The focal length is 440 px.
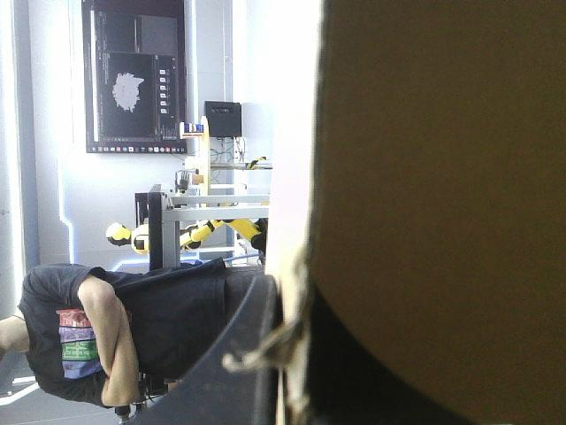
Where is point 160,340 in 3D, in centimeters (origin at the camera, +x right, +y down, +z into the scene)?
(-33.7, 42.5, 124.7)

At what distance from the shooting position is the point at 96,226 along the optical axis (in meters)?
4.614

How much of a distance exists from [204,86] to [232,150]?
2.523ft

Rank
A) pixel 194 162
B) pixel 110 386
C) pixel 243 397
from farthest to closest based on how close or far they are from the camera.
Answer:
pixel 194 162, pixel 110 386, pixel 243 397

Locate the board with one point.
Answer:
(442,176)

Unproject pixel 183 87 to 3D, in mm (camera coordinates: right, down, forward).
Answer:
(-1047, -1129, 4783)

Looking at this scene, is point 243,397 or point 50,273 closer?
point 243,397

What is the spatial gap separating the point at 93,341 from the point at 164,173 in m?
3.704

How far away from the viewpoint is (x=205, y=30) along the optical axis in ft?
15.670

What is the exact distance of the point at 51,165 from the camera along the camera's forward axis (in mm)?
4479

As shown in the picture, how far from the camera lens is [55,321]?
3.896 feet

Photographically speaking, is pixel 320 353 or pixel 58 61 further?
pixel 58 61

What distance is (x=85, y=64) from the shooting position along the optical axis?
4509 millimetres

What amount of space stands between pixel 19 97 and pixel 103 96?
2.499ft

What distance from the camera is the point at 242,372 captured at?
0.073 meters

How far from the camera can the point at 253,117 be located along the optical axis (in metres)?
4.459

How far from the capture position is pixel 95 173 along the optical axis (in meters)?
4.597

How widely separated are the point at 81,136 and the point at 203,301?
150.75 inches
